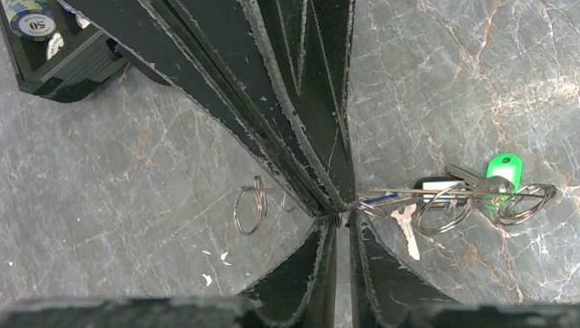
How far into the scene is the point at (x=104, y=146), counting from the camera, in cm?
44.0

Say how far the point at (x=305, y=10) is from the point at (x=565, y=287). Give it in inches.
10.4

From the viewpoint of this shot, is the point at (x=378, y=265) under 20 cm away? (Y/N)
Y

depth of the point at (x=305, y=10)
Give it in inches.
4.2

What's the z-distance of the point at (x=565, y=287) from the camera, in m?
0.262

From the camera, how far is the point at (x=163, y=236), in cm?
40.1

